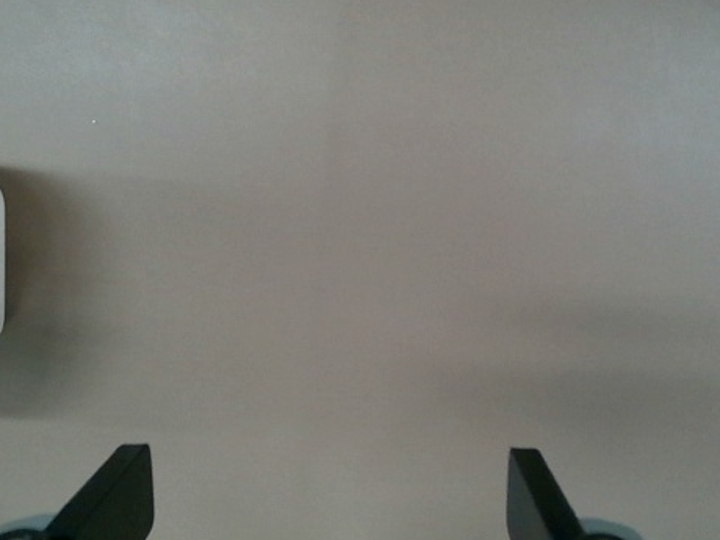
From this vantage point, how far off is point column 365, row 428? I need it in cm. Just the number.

62.6

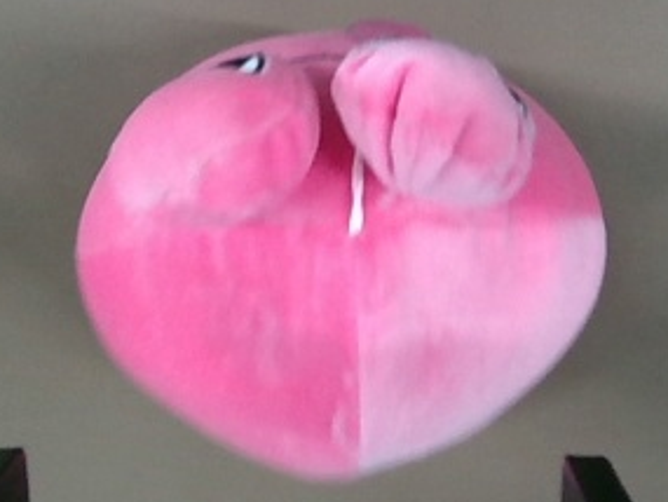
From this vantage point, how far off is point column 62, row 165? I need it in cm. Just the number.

39.6

